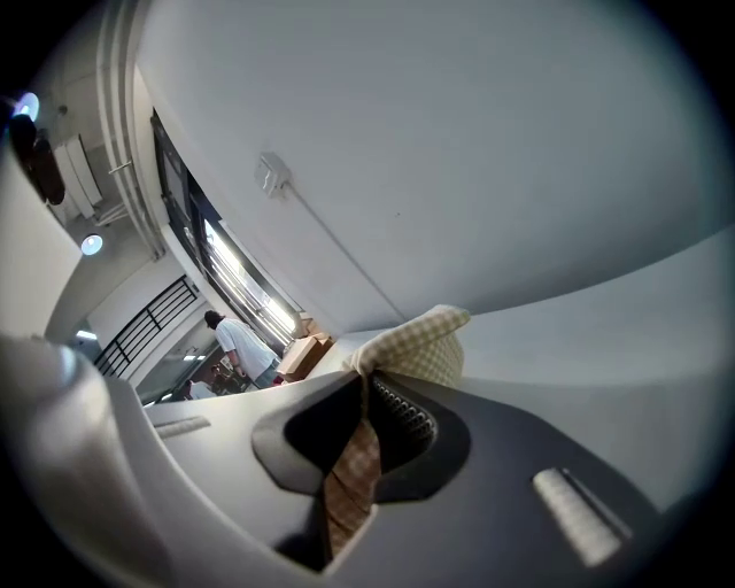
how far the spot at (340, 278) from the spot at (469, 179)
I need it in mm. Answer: about 388 mm
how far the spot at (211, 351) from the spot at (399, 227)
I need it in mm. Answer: about 4907 mm
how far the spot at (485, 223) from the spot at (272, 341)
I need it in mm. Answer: about 3283 mm
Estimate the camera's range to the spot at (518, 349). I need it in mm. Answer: about 164 mm
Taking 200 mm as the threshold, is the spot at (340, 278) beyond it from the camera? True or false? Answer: true
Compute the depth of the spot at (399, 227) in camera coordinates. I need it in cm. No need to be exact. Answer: about 32 cm
